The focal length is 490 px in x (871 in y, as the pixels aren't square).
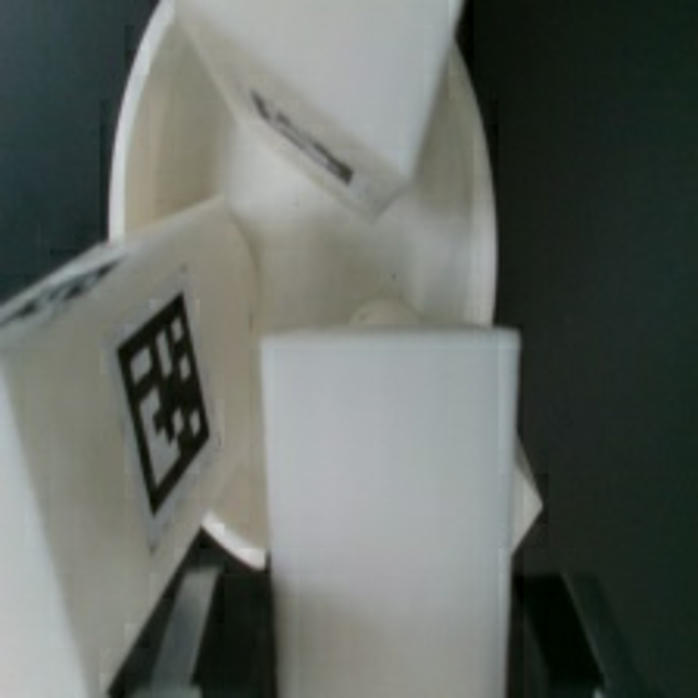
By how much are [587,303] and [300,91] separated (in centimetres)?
12.4

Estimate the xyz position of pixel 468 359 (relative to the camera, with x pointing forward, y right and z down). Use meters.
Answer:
(0.074, 0.017, 0.001)

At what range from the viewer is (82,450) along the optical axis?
84 mm

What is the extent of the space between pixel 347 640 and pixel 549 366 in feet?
0.35

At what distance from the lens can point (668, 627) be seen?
17.5 centimetres

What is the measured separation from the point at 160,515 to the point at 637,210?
0.14 m

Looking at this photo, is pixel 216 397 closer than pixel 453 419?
No

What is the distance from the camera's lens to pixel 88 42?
0.492 ft

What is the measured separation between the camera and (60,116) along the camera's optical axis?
15.4cm

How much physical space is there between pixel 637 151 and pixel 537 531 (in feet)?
0.25

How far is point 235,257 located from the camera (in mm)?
134

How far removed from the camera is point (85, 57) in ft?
0.49

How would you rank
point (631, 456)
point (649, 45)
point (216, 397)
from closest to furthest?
point (216, 397) → point (649, 45) → point (631, 456)

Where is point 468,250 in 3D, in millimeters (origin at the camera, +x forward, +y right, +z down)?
(136, 32, -14)

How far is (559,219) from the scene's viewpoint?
0.498 ft

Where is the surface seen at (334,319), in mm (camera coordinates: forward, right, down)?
(155, -6, -4)

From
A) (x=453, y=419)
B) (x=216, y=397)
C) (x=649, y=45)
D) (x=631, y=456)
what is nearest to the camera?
(x=453, y=419)

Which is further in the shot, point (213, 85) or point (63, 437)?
point (213, 85)

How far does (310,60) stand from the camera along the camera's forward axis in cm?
6.1

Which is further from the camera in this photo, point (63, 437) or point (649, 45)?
point (649, 45)

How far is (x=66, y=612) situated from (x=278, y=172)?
0.296 feet

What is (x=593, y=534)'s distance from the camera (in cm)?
17.0
